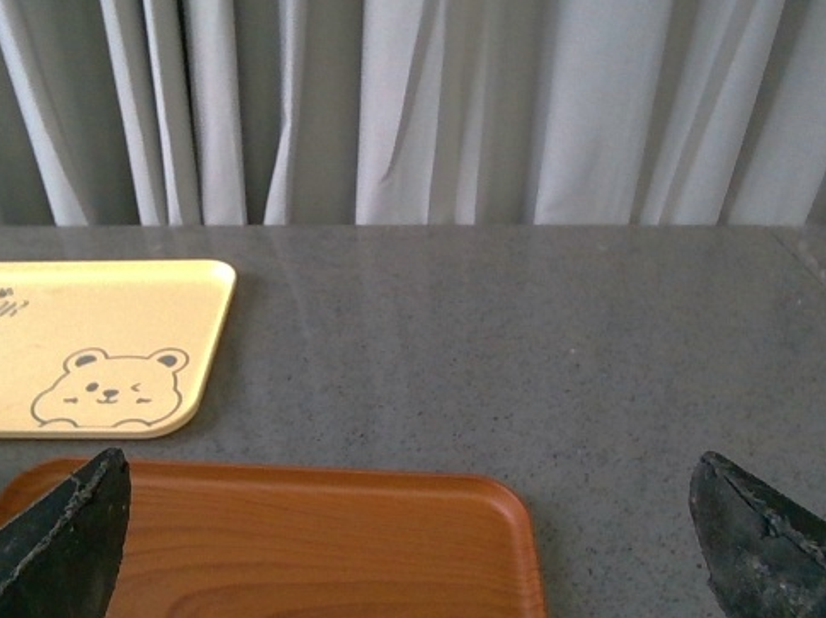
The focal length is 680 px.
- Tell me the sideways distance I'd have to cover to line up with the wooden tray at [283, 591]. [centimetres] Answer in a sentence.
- To be in line with the wooden tray at [283, 591], the fingertips should slide 4.5 centimetres left.
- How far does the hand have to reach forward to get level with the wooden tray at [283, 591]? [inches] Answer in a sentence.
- Ignoring sideways offset, the wooden tray at [283, 591] is ahead of the fingertips along the gripper's axis by 6.1 inches.
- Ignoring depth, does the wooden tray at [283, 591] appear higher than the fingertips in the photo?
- No.
